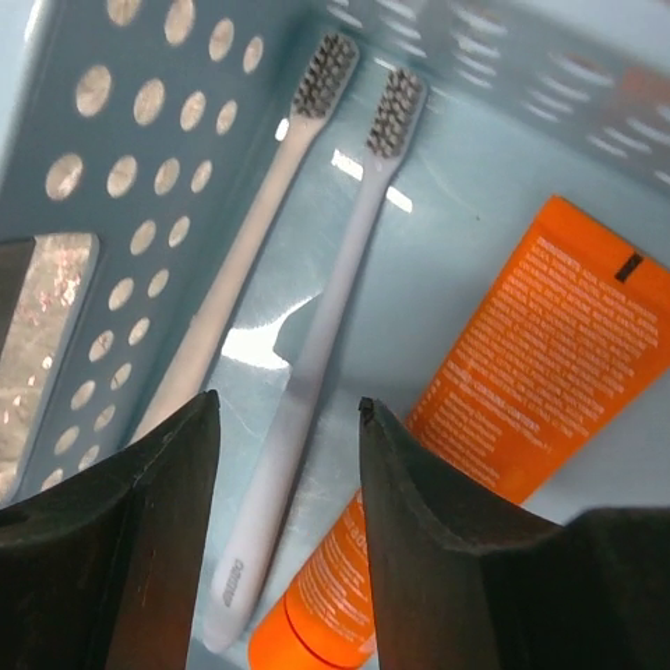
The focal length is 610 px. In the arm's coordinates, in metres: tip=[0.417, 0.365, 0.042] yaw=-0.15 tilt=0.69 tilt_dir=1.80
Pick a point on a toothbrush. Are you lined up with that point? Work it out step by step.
Toothbrush: at (235, 589)
Spot straight below the gripper: (311, 381)
Offset right in the image: about -0.025 m
Offset up in the image: about -0.073 m
Image right, in the arm's axes = (cos(yaw), sin(yaw)) = (cos(-0.15), sin(-0.15)) = (0.989, -0.149)
Image up, in the arm's axes = (-sin(yaw), cos(yaw)) = (0.149, 0.989)
Move = offset right * image right + offset up * image up = -0.025 * (0.989, -0.149) + (-0.073) * (0.149, 0.989) = (-0.036, -0.068) m
New position = tip + move = (0.417, 0.365) + (-0.036, -0.068) = (0.381, 0.297) m
Length of the move = sqrt((-0.036)^2 + (-0.068)^2) = 0.077 m
Lined up (within 0.02 m)? 0.077 >= 0.02, so no
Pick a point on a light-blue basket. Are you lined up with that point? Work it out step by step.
Light-blue basket: at (563, 66)
Spot straight below the gripper: (311, 381)
Offset right in the image: about 0.054 m
Offset up in the image: about 0.069 m
Image right, in the arm's axes = (cos(yaw), sin(yaw)) = (cos(-0.15), sin(-0.15)) = (0.989, -0.149)
Image up, in the arm's axes = (-sin(yaw), cos(yaw)) = (0.149, 0.989)
Move = offset right * image right + offset up * image up = 0.054 * (0.989, -0.149) + 0.069 * (0.149, 0.989) = (0.064, 0.060) m
New position = tip + move = (0.417, 0.365) + (0.064, 0.060) = (0.481, 0.425) m
Length of the move = sqrt(0.064^2 + 0.060^2) = 0.088 m
Lined up (within 0.02 m)? 0.088 >= 0.02, so no
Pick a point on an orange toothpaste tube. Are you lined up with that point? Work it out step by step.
Orange toothpaste tube: at (588, 317)
Spot straight below the gripper: (311, 381)
Offset right in the image: about 0.068 m
Offset up in the image: about 0.024 m
Image right, in the arm's axes = (cos(yaw), sin(yaw)) = (cos(-0.15), sin(-0.15)) = (0.989, -0.149)
Image up, in the arm's axes = (-sin(yaw), cos(yaw)) = (0.149, 0.989)
Move = offset right * image right + offset up * image up = 0.068 * (0.989, -0.149) + 0.024 * (0.149, 0.989) = (0.071, 0.014) m
New position = tip + move = (0.417, 0.365) + (0.071, 0.014) = (0.488, 0.379) m
Length of the move = sqrt(0.071^2 + 0.014^2) = 0.072 m
Lined up (within 0.02 m)? 0.072 >= 0.02, so no
